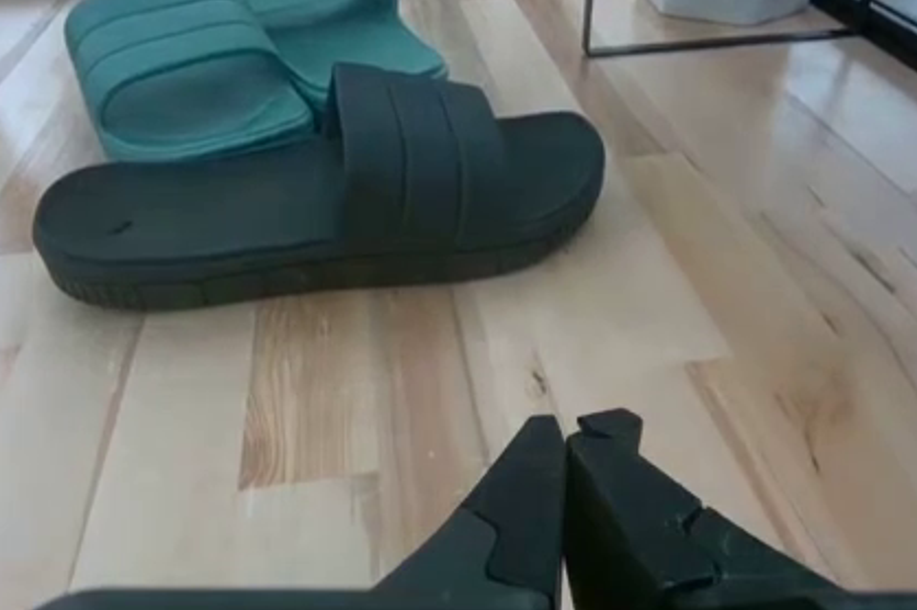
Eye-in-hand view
> For the tool to point directly at the teal slide seen at column 209, row 51, does it move up or down in the camera picture?
up
> Exercise: find the lateral displacement from the fingertips to the teal slide seen at column 209, row 51. Measure in cm. Digits only. Count right as positive.
-15.1
> Along the tool's pointing axis, how far past the tip is the teal slide seen at column 209, row 51? Measure in cm. Digits only.
28.4
